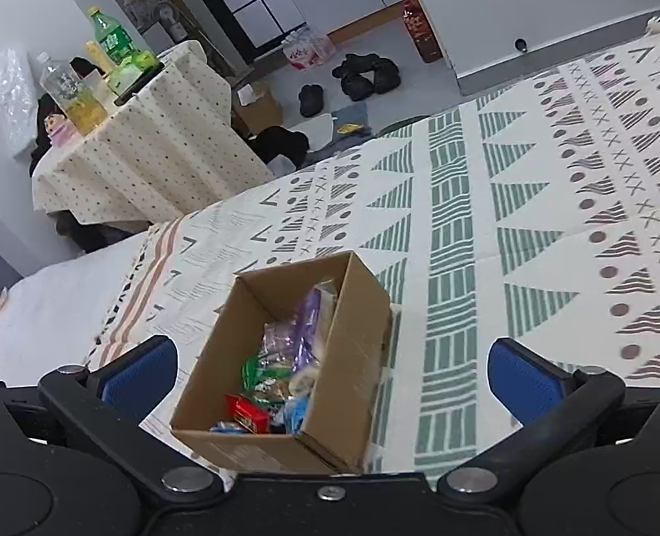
> Is point (554, 488) in excess of 10cm from the lens? True or false?
false
> Is point (544, 454) in excess of 15cm from the lens? True or false?
false
> Is point (207, 10) in excess of 200cm from the lens? True or false?
true
> Is point (336, 134) in excess of 340cm from the lens? True or false?
false
> Is point (432, 323) in excess of 90cm from the lens? True or false?
false
> Is point (506, 136) in excess of 30cm from the lens? True or false?
true
> Judge whether point (37, 464) lies more than 3cm away from the camera. True or false?
true
